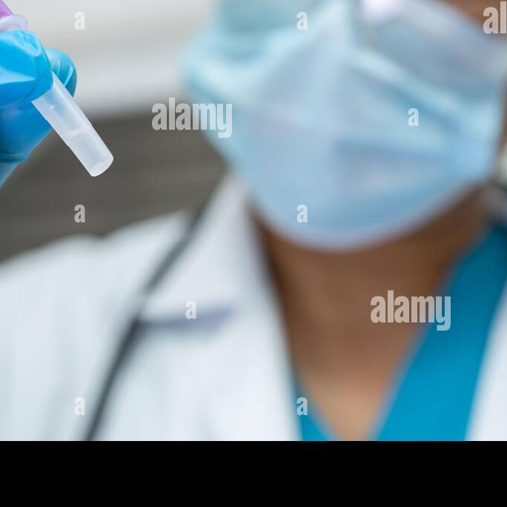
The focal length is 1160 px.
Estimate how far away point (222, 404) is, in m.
0.441
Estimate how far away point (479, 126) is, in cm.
44.8
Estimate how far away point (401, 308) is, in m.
0.483
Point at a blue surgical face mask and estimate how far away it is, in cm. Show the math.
Pixel: (350, 96)
Edge pixels: (208, 27), (491, 169)
Span in pixels = √((491 - 208)² + (169 - 27)²) = 317 px
True span ≈ 12.2 cm
Distance = focal length × true span / span in pixels = 1160 × 12.2 / 317 = 44.6 cm
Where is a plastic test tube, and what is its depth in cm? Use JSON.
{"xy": [52, 98], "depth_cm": 30.8}
